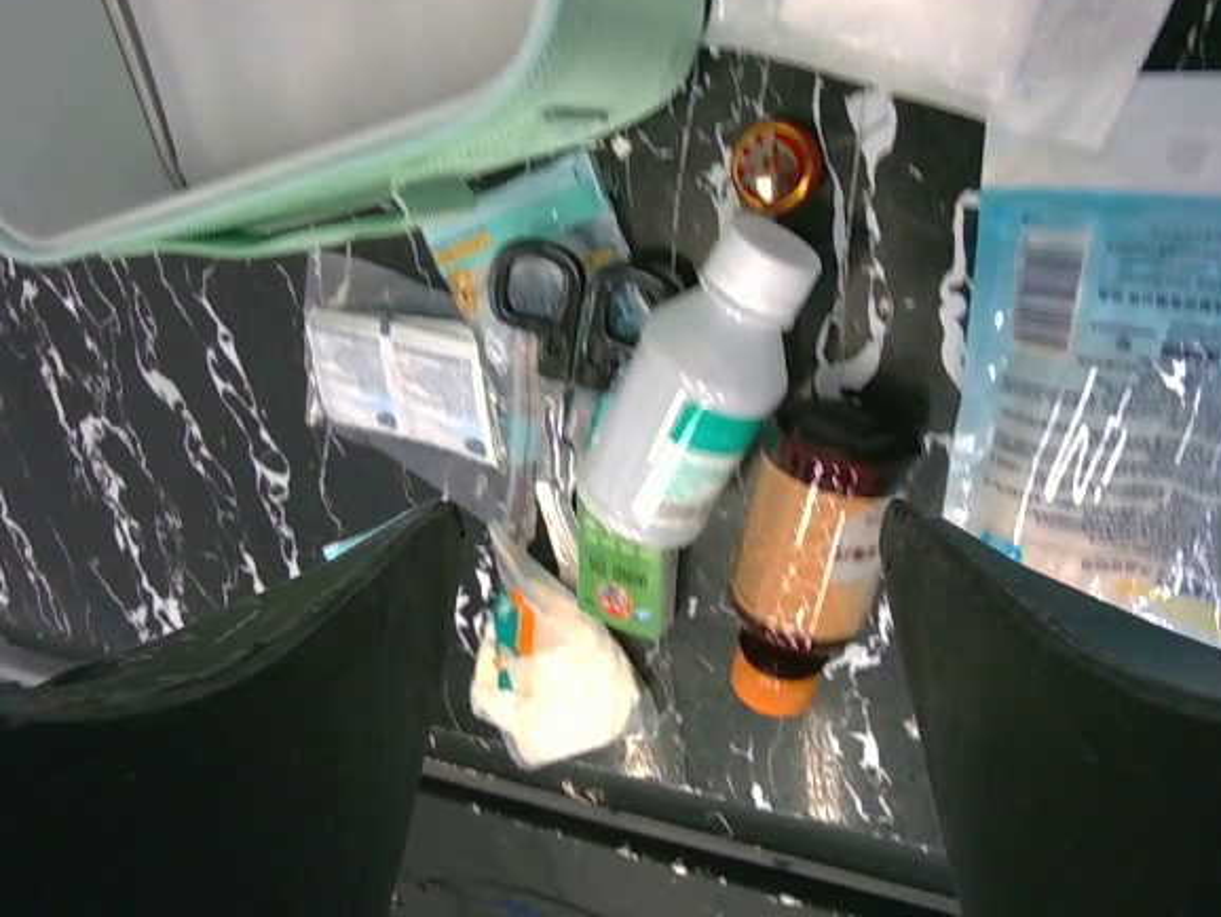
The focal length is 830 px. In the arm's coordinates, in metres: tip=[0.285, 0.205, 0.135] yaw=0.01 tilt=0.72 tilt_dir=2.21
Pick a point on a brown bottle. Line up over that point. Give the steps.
Brown bottle: at (829, 472)
Where the gripper would land: (863, 371)
Offset right in the picture ~ 0.004 m
Offset up in the picture ~ -0.017 m
Picture right, in the arm's axes = (cos(yaw), sin(yaw)) = (cos(0.01), sin(0.01)) = (1.000, 0.010)
Picture up, in the arm's axes = (-sin(yaw), cos(yaw)) = (-0.010, 1.000)
Move = offset right * picture right + offset up * picture up = 0.004 * (1.000, 0.010) + (-0.017) * (-0.010, 1.000) = (0.004, -0.017) m
Target = tip + move = (0.285, 0.205) + (0.004, -0.017) = (0.289, 0.188) m
Distance to move = sqrt(0.004**2 + (-0.017)**2) = 0.017 m
Lined up before moving (within 0.02 m)? 0.017 < 0.02, so yes
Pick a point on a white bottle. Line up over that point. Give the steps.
White bottle: at (706, 377)
Where the gripper would land: (863, 371)
Offset right in the picture ~ -0.032 m
Offset up in the picture ~ 0.005 m
Picture right, in the arm's axes = (cos(yaw), sin(yaw)) = (cos(0.01), sin(0.01)) = (1.000, 0.010)
Picture up, in the arm's axes = (-sin(yaw), cos(yaw)) = (-0.010, 1.000)
Move = offset right * picture right + offset up * picture up = -0.032 * (1.000, 0.010) + 0.005 * (-0.010, 1.000) = (-0.032, 0.005) m
Target = tip + move = (0.285, 0.205) + (-0.032, 0.005) = (0.253, 0.210) m
Distance to move = sqrt((-0.032)**2 + 0.005**2) = 0.032 m
Lined up before moving (within 0.02 m)? 0.032 >= 0.02, so no
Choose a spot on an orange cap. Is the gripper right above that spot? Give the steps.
Orange cap: at (776, 696)
Where the gripper would land: (863, 371)
Offset right in the picture ~ -0.014 m
Offset up in the picture ~ -0.101 m
Picture right, in the arm's axes = (cos(yaw), sin(yaw)) = (cos(0.01), sin(0.01)) = (1.000, 0.010)
Picture up, in the arm's axes = (-sin(yaw), cos(yaw)) = (-0.010, 1.000)
Move = offset right * picture right + offset up * picture up = -0.014 * (1.000, 0.010) + (-0.101) * (-0.010, 1.000) = (-0.013, -0.101) m
Target = tip + move = (0.285, 0.205) + (-0.013, -0.101) = (0.272, 0.104) m
Distance to move = sqrt((-0.013)**2 + (-0.101)**2) = 0.102 m
Lined up (within 0.02 m)? 0.102 >= 0.02, so no
